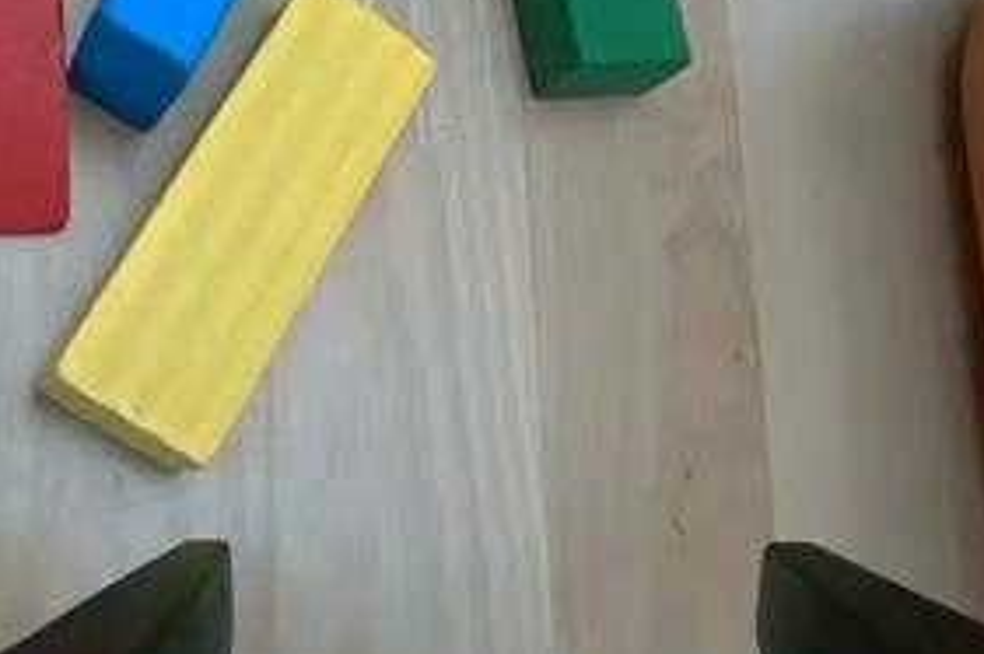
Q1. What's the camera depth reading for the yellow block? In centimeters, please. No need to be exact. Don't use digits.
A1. Fifteen centimetres

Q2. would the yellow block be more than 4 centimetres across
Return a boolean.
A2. False

